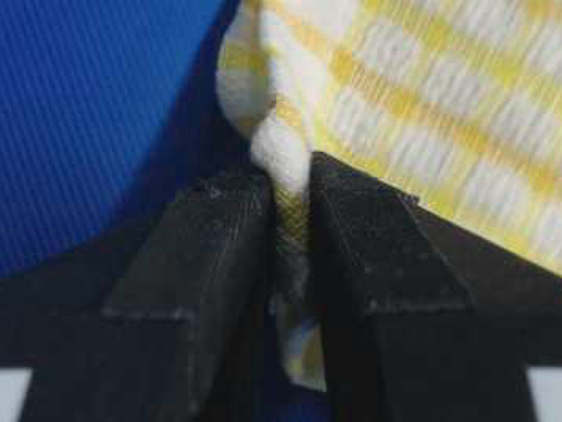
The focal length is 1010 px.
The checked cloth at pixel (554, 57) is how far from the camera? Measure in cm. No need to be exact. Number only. 17
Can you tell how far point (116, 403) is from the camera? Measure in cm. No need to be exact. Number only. 8
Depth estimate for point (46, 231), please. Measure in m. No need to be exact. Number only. 0.17
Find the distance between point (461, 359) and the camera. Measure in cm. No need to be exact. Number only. 9
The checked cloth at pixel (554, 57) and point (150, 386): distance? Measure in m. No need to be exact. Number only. 0.11
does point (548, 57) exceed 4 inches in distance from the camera yes
